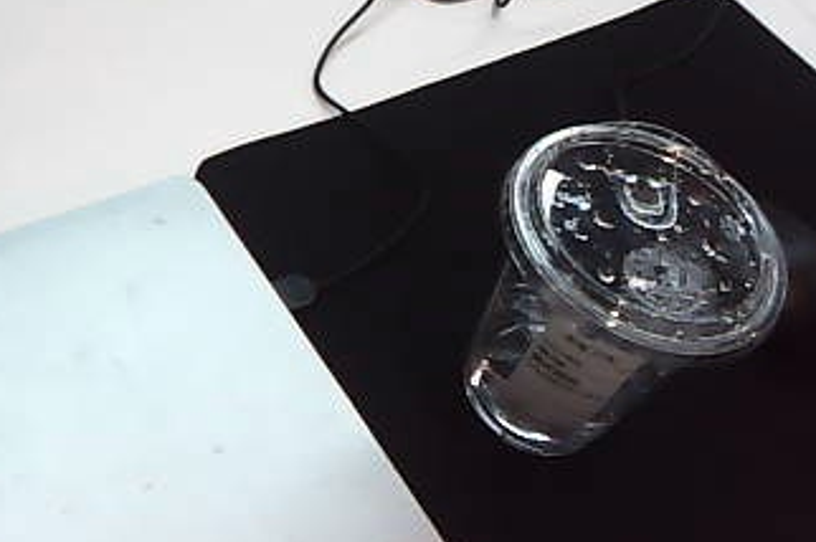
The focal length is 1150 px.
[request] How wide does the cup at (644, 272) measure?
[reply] Around 111 millimetres across.
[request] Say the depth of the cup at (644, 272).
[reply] The depth is 371 millimetres.
